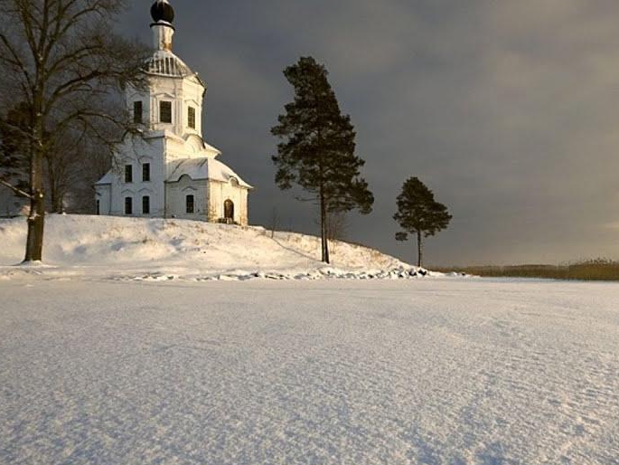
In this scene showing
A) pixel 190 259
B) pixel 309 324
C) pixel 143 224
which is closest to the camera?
pixel 309 324

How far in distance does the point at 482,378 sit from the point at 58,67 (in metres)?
16.7

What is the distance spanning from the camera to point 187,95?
3380 centimetres

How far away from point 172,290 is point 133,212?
27.6 metres

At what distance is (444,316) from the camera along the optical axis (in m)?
4.30

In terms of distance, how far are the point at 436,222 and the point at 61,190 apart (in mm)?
29073

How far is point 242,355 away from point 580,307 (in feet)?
14.1

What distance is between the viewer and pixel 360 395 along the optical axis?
6.32 ft

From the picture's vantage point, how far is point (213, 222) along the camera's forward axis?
30.9 metres

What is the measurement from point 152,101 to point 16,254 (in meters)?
16.3

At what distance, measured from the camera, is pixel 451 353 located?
2.67 metres

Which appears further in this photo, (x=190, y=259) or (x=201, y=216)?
(x=201, y=216)

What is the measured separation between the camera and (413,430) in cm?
155

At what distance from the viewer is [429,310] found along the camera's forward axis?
474cm

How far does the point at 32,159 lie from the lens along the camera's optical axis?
1456cm

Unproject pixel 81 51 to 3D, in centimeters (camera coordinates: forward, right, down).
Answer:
(1507, -705, -571)

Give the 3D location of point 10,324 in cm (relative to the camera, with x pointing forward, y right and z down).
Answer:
(396, -236, 73)

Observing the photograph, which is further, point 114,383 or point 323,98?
point 323,98

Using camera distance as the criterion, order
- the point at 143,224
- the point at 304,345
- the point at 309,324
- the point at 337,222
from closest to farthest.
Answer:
1. the point at 304,345
2. the point at 309,324
3. the point at 143,224
4. the point at 337,222

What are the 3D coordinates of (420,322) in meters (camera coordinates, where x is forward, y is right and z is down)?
(3.93, 1.00, 0.80)

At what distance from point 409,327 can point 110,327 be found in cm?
239

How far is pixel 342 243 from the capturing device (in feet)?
101

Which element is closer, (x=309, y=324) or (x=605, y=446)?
(x=605, y=446)
